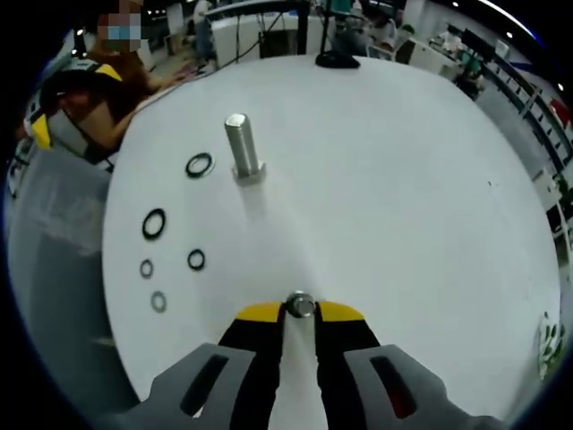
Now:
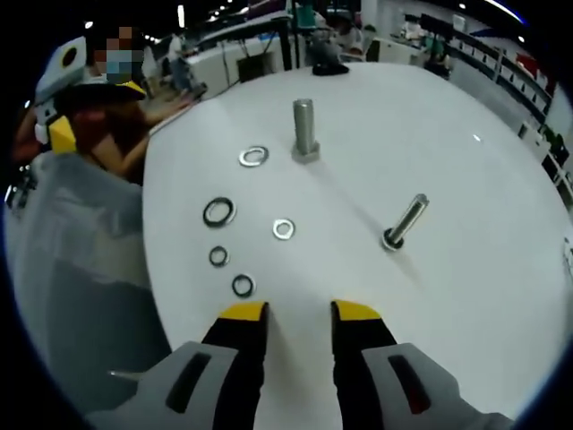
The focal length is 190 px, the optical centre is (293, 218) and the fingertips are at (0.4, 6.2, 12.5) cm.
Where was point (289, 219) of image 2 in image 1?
[203, 249]
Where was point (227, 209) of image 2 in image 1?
[161, 223]
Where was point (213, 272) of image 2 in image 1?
[141, 282]
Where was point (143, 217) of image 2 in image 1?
[106, 208]
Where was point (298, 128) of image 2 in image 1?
[235, 149]
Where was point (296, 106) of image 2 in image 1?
[229, 126]
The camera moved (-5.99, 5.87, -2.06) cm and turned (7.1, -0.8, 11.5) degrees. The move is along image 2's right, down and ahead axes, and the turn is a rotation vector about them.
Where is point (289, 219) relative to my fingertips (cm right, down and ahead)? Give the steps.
In image 1: (203, 249)
Lens distortion: small
Corrected for the turn = (203, 249) rotated by (-7.1, 0.8, -11.5) degrees = (214, 291)
Disparity in x = 214 - 289 = -75 px
Pixels from centre = 214 - 293 = -79 px
Depth = (focal length * move right - pixels from centre * move ahead) / disparity = (190 * (-5.99) - (-79) * (-2.06)) / (-75) = (-1138.1 - 162.74) / (-75) = -1300.84 / (-75) = 17.3 cm
Right of the camera = (x - centre x) * depth / focal length = (289 - 293) * 17.3 / 190 = -0.4 cm
Down from the camera = (y - centre y) * depth / focal length = (219 - 218) * 17.3 / 190 = 0.1 cm
Offset = (right, down, depth) - fingertips = (-0.4, 0.1, 17.3) - (0.4, 6.2, 12.5) = (-0.8, -6.1, 4.8) cm
Between the fingers? no
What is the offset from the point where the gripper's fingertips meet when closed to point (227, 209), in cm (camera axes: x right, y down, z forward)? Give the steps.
In image 1: (161, 223)
Lens distortion: too large to triangulate
Depth by eye ≈ 17.8 cm
Right of the camera ≈ -6.4 cm
Down from the camera ≈ -0.9 cm
Offset = (right, down, depth) - fingertips = (-6.4, -0.9, 17.8) - (0.4, 6.2, 12.5) = (-6.8, -7.1, 5.3) cm
Between the fingers? no
